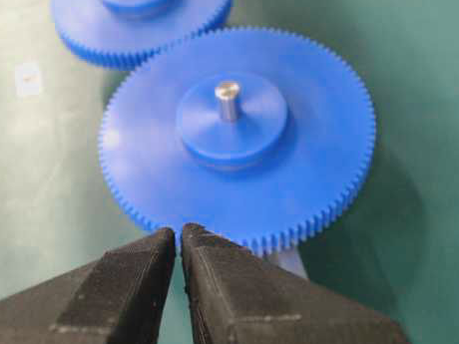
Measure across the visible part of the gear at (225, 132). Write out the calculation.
Actual size: about 15.0 cm
Edges: (107, 108), (370, 163)
Size in the image = sqrt((370 - 107)^2 + (163 - 108)^2) = 269 px
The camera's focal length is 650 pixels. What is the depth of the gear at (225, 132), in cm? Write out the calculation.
Distance from the camera = focal length * actual size / size in the image = 650 * 15.0 / 269 = 36.2 cm
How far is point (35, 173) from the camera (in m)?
0.428
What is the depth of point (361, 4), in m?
0.456
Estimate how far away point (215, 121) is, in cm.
34.7
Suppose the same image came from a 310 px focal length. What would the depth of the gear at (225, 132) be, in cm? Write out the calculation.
Distance from the camera = focal length * actual size / size in the image = 310 * 15.0 / 269 = 17.3 cm
